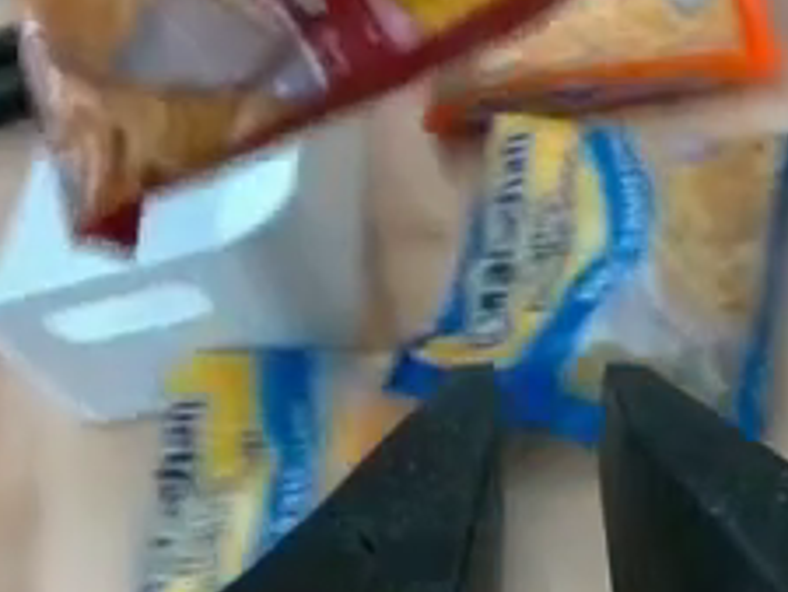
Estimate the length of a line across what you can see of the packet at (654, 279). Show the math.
True span ~ 10.9 cm
Edge pixels: (466, 244), (779, 303)
Span in pixels = sqrt((779 - 466)**2 + (303 - 244)**2) = 319 px
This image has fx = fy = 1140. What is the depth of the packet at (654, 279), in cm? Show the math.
Depth = focal length * true span / span in pixels = 1140 * 10.9 / 319 = 39.0 cm
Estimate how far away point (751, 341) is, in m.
0.342
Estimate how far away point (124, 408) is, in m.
0.426
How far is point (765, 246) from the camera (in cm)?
36.5
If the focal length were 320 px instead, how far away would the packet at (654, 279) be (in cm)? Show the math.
Depth = focal length * true span / span in pixels = 320 * 10.9 / 319 = 10.9 cm
